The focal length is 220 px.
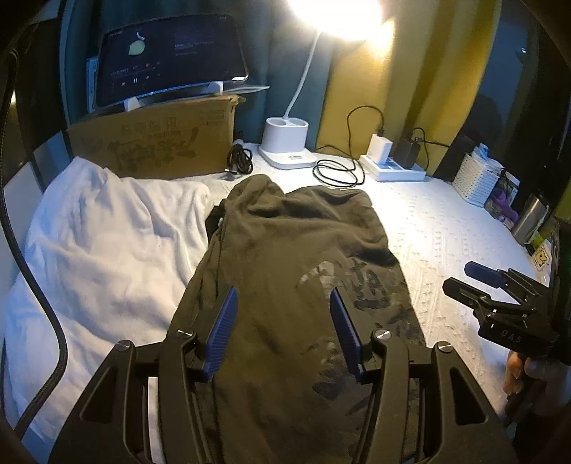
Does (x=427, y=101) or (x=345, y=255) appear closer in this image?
(x=345, y=255)

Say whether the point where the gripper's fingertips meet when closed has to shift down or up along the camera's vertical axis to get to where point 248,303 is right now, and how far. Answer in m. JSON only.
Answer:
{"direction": "down", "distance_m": 0.023}

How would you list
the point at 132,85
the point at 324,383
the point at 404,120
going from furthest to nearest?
the point at 404,120 → the point at 132,85 → the point at 324,383

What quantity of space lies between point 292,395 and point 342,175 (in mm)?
380

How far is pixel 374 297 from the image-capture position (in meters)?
0.204

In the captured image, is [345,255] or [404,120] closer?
[345,255]

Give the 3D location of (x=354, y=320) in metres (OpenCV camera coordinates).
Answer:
(0.029, 0.035, 0.084)

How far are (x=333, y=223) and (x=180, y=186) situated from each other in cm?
20.3

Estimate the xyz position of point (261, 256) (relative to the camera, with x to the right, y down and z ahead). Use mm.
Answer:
(-24, 20, 219)

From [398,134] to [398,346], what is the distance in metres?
0.484

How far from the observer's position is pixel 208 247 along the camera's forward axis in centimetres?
21.2

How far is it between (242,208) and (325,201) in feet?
0.390

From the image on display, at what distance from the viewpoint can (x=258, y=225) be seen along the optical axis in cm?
23.8

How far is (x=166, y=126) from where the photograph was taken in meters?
0.255

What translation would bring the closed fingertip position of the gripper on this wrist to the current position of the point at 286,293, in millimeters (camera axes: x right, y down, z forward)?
(2, 17, 64)

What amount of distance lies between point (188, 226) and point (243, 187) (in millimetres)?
80

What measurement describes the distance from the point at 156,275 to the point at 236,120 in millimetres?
349

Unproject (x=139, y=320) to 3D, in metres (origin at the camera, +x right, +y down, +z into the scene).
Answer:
(-0.124, 0.072, 0.147)

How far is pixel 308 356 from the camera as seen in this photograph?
152 mm

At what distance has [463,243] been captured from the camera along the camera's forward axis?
12.34 inches

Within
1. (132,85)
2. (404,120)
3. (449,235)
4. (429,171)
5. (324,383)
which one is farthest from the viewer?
(429,171)

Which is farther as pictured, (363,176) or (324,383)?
(363,176)

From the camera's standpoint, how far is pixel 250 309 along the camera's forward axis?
0.177m

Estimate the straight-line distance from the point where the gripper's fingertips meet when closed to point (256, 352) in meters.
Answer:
0.061

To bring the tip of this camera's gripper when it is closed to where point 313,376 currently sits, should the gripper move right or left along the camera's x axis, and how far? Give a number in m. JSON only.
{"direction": "right", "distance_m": 0.022}

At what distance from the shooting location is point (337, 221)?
0.282m

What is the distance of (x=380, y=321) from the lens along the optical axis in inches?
7.34
